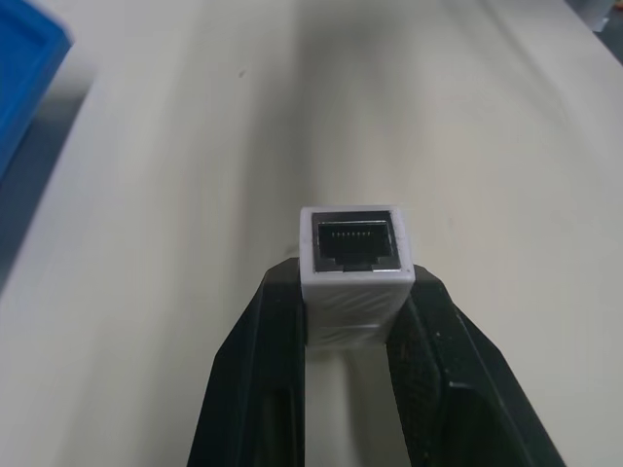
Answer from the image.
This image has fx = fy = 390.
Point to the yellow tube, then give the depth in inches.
I don't see the yellow tube anywhere in the frame.
Is pixel (232, 240) or pixel (306, 84) the nearer one? Use a full sentence.
Weighing pixel (232, 240) against pixel (306, 84) for camera distance, the nearer is pixel (232, 240).
what is distance of the white coupler to the camera
Use a full sentence.
The distance between the lens and the white coupler is 2.9 in.
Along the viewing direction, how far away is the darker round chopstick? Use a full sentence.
I can't find the darker round chopstick in this picture.
